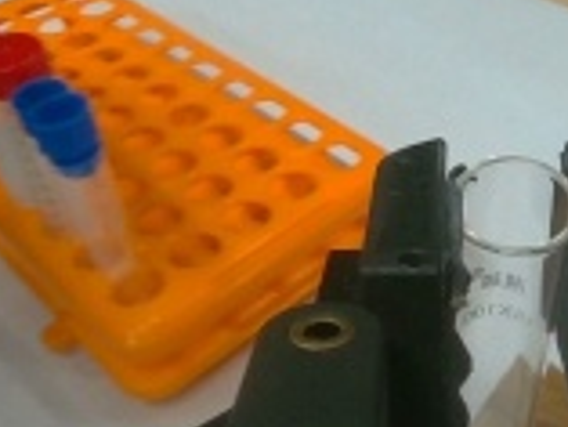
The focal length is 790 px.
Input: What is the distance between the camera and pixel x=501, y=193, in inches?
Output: Looks like 3.1 inches.
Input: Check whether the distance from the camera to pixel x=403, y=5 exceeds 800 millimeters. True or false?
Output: false
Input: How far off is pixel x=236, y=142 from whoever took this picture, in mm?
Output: That's 330 millimeters.
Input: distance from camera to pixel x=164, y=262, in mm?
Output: The depth is 277 millimeters.
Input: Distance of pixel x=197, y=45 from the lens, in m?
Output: Pixel x=197, y=45 sits about 0.376 meters away.
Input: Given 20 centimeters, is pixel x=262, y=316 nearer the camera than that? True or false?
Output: false
